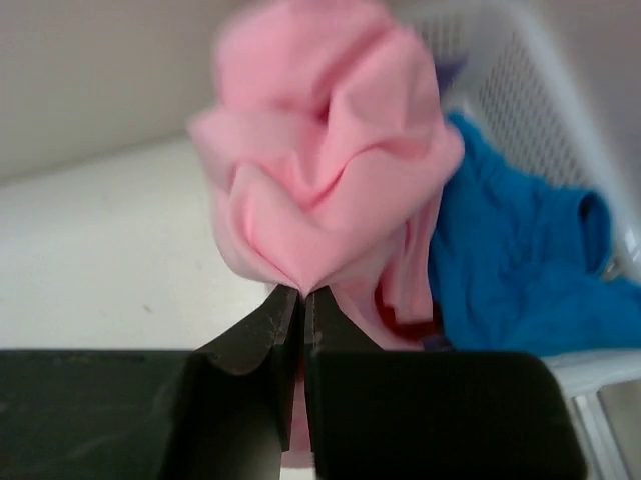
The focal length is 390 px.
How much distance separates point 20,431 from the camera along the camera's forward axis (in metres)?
0.030

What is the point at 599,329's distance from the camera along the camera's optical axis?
0.795 ft

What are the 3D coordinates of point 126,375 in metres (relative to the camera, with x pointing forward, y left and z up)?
(0.033, 0.016, -0.011)

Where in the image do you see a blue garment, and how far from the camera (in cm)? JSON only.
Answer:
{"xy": [511, 251], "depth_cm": 32.5}

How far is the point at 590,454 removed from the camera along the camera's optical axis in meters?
0.315

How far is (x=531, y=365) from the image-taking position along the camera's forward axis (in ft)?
0.111

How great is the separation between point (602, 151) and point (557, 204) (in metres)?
0.056

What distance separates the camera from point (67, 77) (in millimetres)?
392

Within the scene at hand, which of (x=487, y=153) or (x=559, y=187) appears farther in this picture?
(x=487, y=153)

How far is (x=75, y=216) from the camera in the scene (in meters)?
0.498

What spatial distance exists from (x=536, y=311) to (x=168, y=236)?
385 millimetres

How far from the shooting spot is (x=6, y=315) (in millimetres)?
468

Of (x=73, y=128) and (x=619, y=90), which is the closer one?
(x=619, y=90)

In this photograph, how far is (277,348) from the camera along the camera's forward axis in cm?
8.1

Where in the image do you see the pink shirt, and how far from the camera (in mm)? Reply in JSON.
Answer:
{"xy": [326, 191], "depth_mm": 148}

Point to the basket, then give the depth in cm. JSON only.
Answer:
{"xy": [521, 90], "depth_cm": 37.1}

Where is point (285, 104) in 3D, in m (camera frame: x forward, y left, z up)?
(0.179, 0.016, 0.065)

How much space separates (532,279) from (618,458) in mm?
173

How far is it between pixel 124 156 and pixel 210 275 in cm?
22.0
